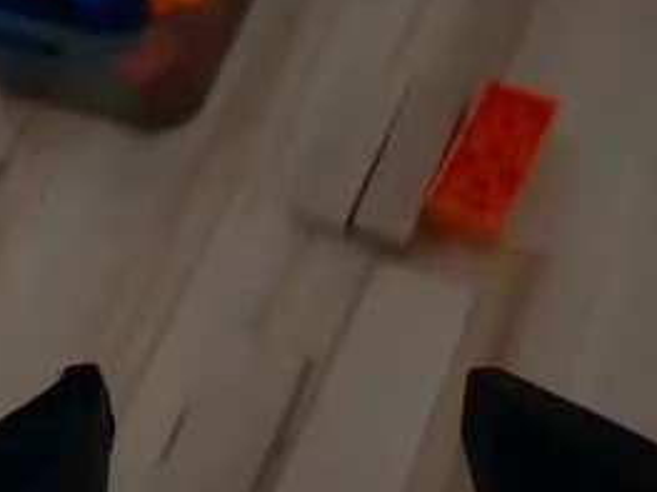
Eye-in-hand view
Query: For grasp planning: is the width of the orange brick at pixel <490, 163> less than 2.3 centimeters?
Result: no
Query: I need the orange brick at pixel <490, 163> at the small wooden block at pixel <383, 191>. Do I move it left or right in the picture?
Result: left
